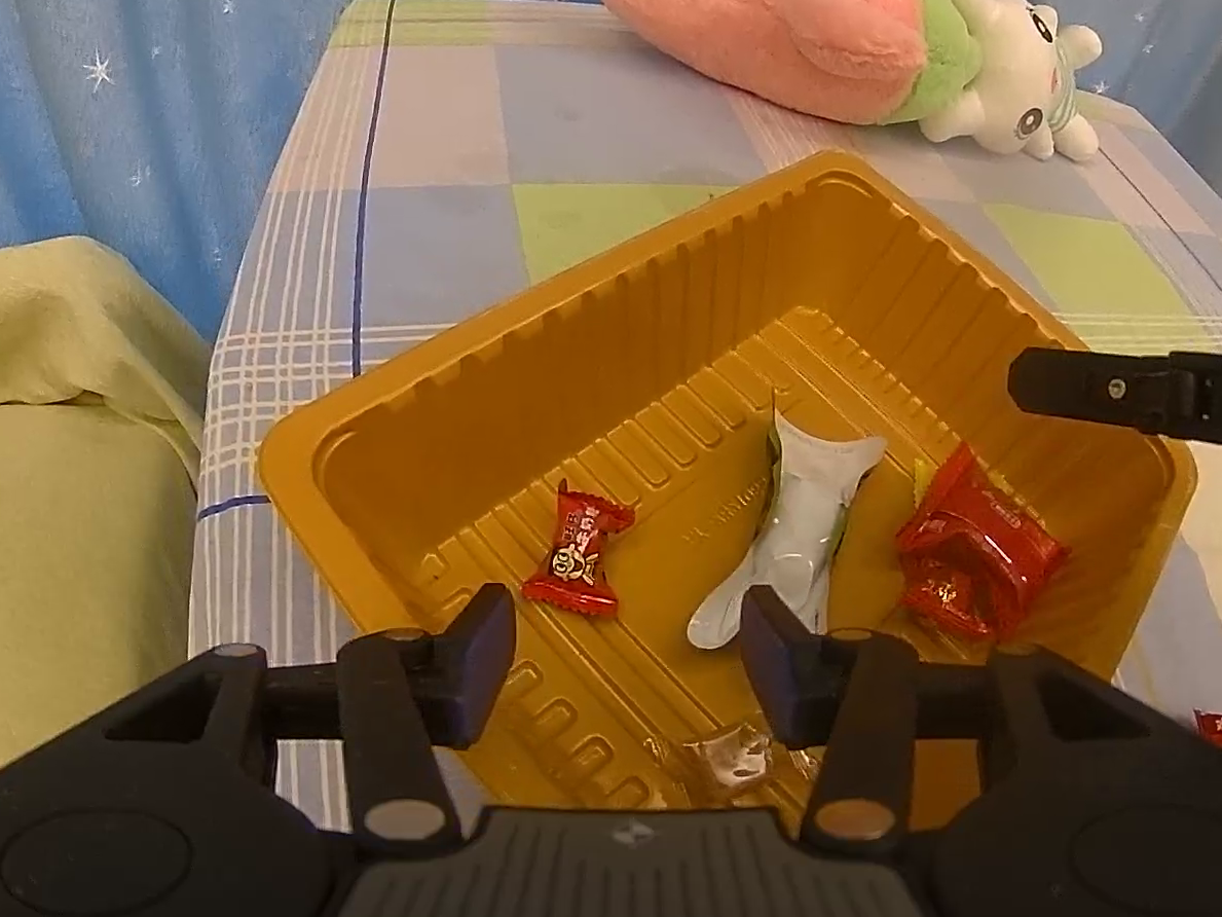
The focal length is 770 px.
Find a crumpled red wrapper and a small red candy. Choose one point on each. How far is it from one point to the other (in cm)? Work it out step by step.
Crumpled red wrapper: pixel (975, 549), depth ≈ 24.8 cm
Small red candy: pixel (579, 554), depth ≈ 24.0 cm
Difference across the image ≈ 13.8 cm
Depth difference = 24.8 - 24.0 = 0.8 cm
Distance = √(difference across the image² + depth difference²) = √(13.8² + 0.8²) = 13.8 cm
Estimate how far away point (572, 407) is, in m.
0.267
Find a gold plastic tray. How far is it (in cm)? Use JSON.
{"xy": [405, 420], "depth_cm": 21.3}
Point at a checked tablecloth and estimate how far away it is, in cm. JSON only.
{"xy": [445, 113], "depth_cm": 41.3}
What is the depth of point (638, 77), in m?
0.473
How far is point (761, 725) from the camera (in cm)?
22.8
